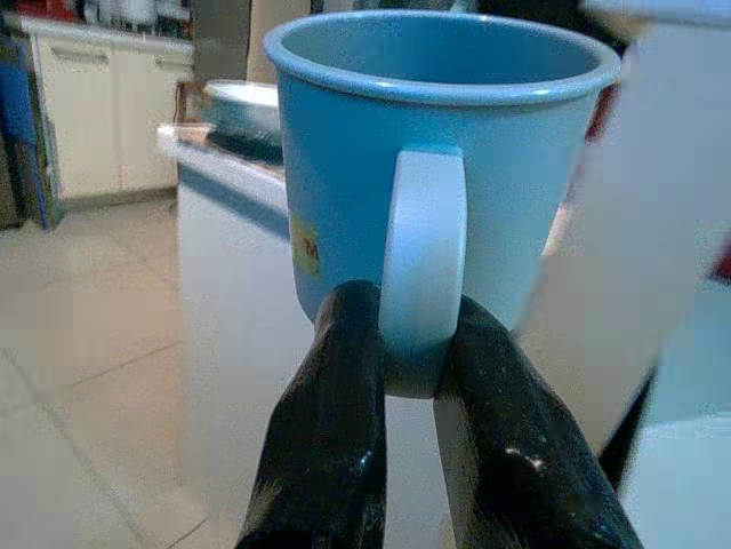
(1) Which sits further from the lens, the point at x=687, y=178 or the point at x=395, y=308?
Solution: point at x=687, y=178
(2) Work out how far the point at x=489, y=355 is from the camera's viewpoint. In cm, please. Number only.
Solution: 6.9
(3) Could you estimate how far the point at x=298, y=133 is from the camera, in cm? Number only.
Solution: 11.1
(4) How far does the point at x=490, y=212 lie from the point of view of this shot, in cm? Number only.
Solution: 10.5
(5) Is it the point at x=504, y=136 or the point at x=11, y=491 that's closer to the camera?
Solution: point at x=504, y=136
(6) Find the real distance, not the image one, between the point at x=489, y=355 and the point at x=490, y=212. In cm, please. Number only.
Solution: 4.5
